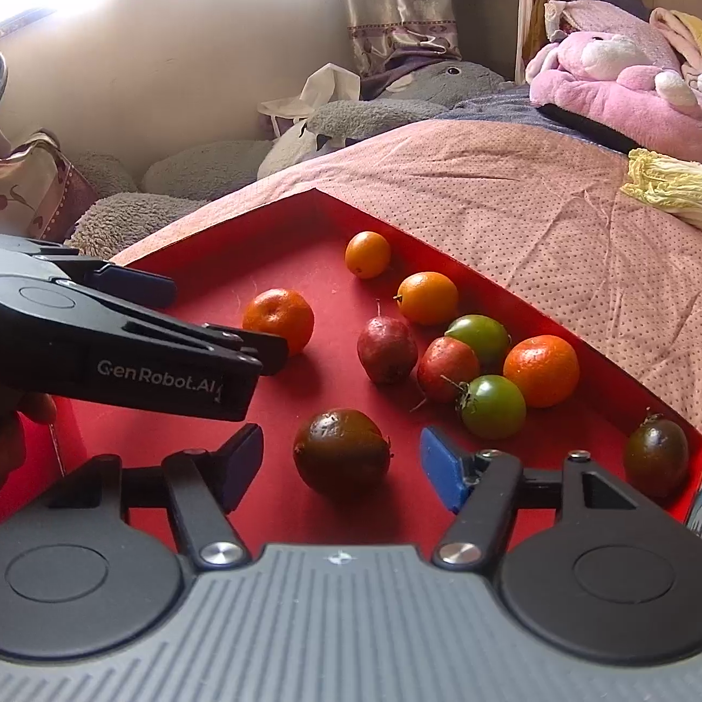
Looking through the camera, the grey plush at 119,220 is about 67.2 centimeters away.
Width-wise, the red fruit at 451,359 comes in at 3.2 centimeters.
The direct distance between the grey plush at 119,220 and the shallow red cardboard tray at 289,242 works out to 55.2 centimeters.
From where the picture was taken, the shallow red cardboard tray at 289,242 is about 31.0 centimeters away.
